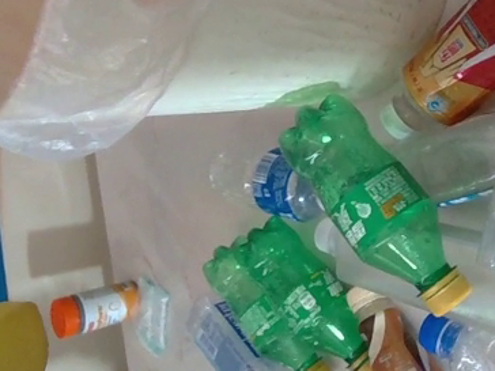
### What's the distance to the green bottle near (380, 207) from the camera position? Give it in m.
0.332

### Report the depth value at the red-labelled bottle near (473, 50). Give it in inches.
13.3

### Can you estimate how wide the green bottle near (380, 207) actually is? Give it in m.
0.059

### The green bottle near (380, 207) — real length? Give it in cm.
16.2

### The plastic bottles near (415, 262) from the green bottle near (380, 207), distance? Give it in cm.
4.2

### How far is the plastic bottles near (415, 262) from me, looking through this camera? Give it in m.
0.333

